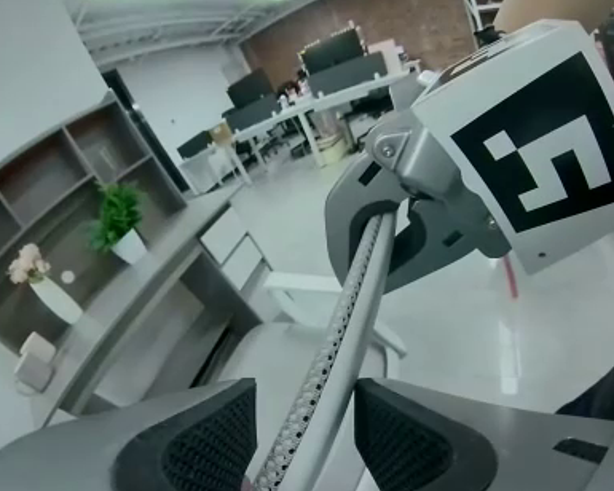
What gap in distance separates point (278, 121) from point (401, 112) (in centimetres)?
294.0

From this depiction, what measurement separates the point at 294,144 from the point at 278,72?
2.150m

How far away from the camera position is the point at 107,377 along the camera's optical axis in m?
0.694

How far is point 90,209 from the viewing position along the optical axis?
0.761m

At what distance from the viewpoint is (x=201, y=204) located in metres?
0.937

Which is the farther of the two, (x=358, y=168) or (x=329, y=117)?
(x=329, y=117)

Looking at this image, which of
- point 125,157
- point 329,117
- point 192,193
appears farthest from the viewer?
point 192,193

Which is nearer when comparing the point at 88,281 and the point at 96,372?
the point at 96,372

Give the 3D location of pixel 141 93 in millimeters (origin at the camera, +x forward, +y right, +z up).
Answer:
(3135, -2684, 2564)

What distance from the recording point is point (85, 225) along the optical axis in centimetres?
74.4

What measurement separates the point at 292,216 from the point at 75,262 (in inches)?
67.55

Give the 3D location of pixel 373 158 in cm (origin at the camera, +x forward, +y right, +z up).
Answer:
(12.9, 3.7, 4.9)

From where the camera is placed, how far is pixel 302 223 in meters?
2.025

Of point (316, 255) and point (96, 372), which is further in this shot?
point (316, 255)

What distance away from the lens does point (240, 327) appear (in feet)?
3.616

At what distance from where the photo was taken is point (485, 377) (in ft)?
2.122

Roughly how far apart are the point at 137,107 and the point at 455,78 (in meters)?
4.623

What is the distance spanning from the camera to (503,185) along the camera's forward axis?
0.273 feet

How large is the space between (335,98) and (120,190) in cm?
229.7

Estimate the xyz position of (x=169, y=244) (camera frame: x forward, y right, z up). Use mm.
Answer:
(720, -448, 7)

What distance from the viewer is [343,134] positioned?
9.628ft

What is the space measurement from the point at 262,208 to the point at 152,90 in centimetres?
316.9

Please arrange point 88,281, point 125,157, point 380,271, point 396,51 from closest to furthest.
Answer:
point 380,271
point 88,281
point 125,157
point 396,51
